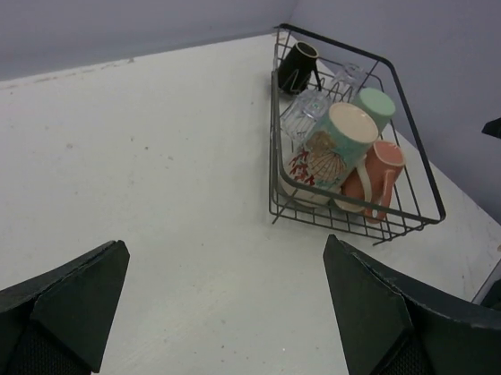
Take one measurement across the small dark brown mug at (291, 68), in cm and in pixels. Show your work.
Actual size ≈ 7.3 cm
Edges: (278, 70), (316, 66)
Size in the image = √((316 - 278)² + (70 - 66)²) = 38 px
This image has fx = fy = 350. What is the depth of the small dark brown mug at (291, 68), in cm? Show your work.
Distance = focal length · actual size / size in the image = 350 · 7.3 / 38 = 67.2 cm
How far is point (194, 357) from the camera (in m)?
0.391
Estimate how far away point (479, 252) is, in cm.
63.7
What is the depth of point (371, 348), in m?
0.100
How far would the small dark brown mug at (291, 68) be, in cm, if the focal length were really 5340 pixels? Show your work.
Distance = focal length · actual size / size in the image = 5340 · 7.3 / 38 = 1025.8 cm
